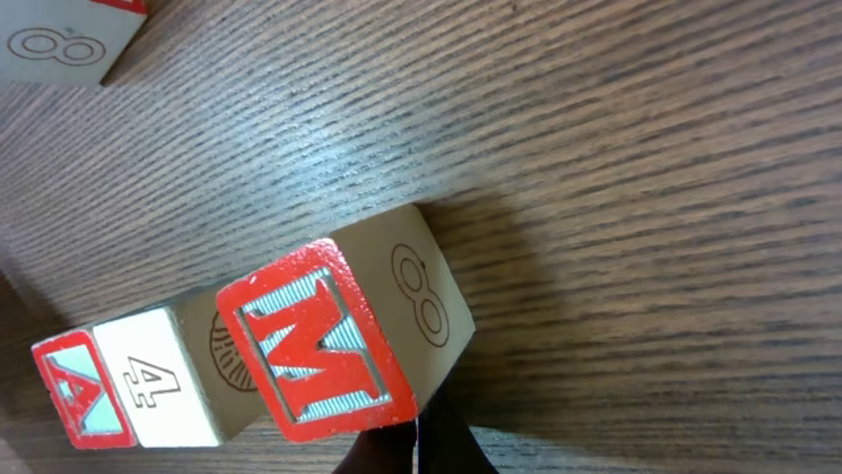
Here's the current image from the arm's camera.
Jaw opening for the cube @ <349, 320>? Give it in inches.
1.6 in
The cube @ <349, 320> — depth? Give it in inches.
2.4 in
